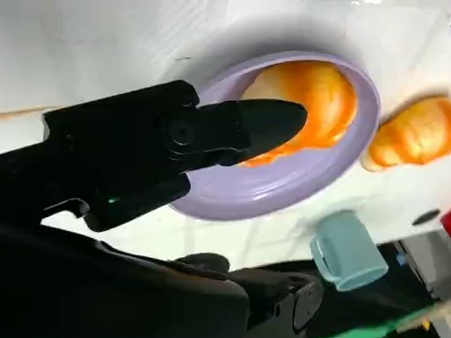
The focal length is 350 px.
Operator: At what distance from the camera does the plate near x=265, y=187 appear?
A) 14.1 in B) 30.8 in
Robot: A
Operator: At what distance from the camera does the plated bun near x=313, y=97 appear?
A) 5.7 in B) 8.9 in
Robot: B
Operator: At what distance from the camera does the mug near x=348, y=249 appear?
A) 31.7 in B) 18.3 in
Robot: B
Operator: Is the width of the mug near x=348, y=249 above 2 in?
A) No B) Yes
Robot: B
